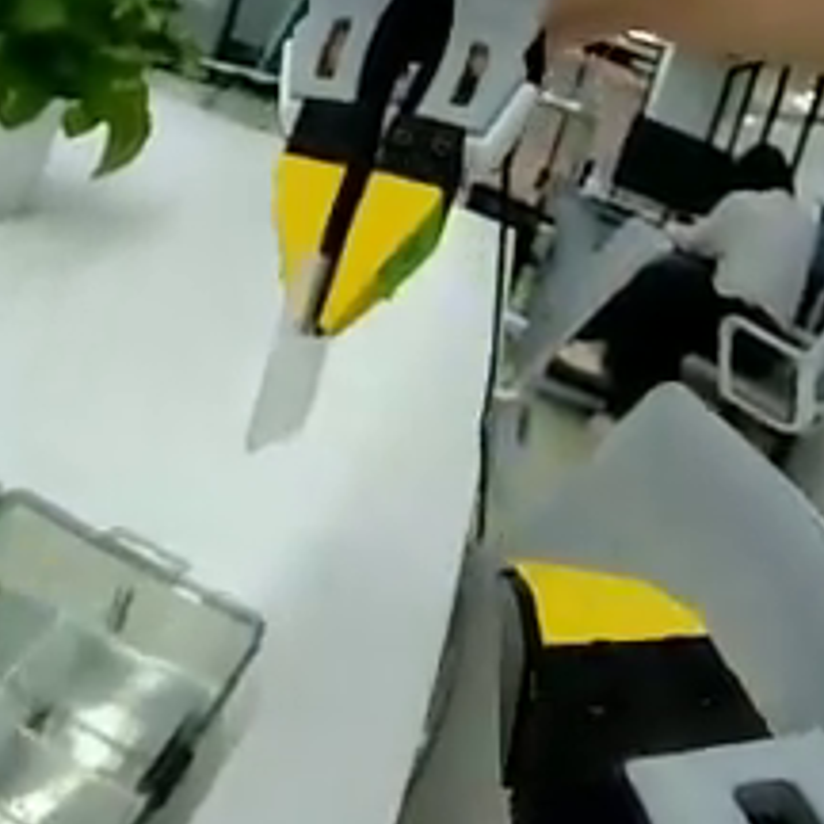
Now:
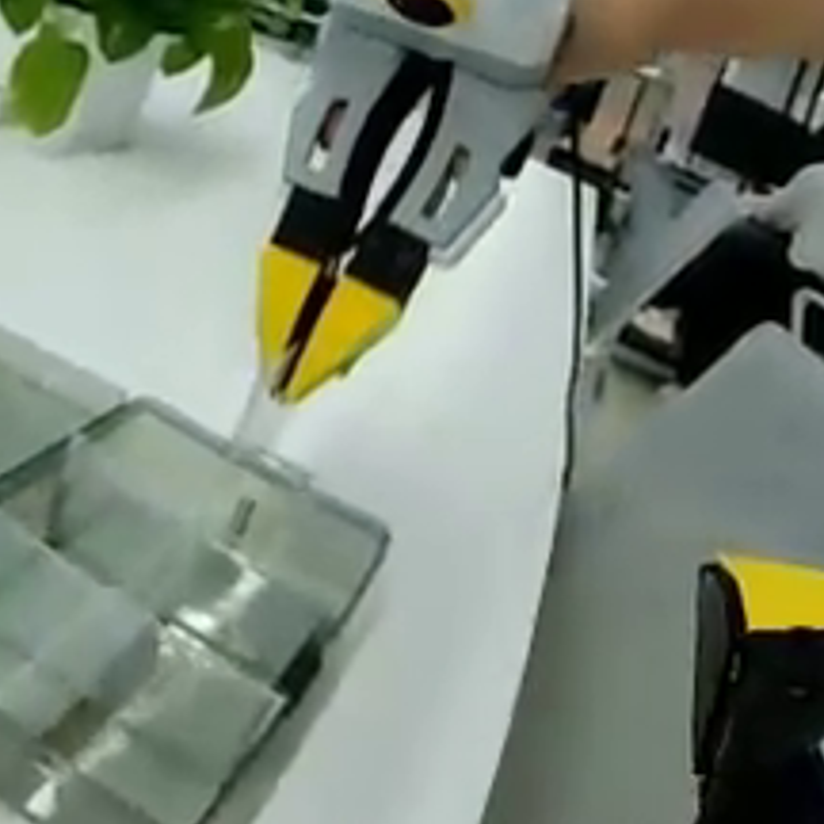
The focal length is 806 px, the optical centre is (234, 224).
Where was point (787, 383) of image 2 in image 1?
[693, 452]
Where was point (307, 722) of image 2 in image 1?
[182, 818]
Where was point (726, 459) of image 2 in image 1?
[626, 527]
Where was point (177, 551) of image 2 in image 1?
[58, 643]
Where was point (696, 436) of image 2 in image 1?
[596, 502]
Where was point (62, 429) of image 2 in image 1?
out of view
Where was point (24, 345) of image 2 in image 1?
out of view
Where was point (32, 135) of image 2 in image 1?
out of view
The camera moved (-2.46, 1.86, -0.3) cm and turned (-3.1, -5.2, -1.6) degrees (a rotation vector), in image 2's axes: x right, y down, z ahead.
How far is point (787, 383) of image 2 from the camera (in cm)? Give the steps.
Same point in image 1: (693, 452)
Lens distortion: too large to triangulate
Depth ≈ 32.3 cm
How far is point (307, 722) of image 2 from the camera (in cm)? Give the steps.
Same point in image 1: (182, 818)
Lens distortion: too large to triangulate
Depth ≈ 23.7 cm
